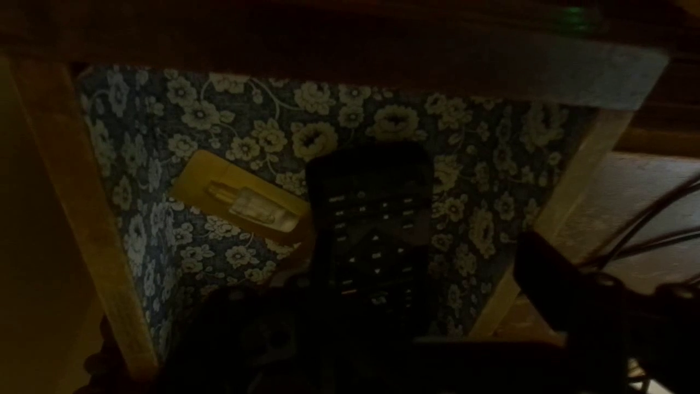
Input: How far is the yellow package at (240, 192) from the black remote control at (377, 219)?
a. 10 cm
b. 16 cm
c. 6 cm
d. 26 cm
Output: c
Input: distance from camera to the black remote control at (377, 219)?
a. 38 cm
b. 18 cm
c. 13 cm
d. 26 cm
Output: b
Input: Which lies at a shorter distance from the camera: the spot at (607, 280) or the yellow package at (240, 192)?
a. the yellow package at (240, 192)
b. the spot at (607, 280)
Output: b
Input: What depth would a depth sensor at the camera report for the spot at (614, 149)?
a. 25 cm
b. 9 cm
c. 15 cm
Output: a
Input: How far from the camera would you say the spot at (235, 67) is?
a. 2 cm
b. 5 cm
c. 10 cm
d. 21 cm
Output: c
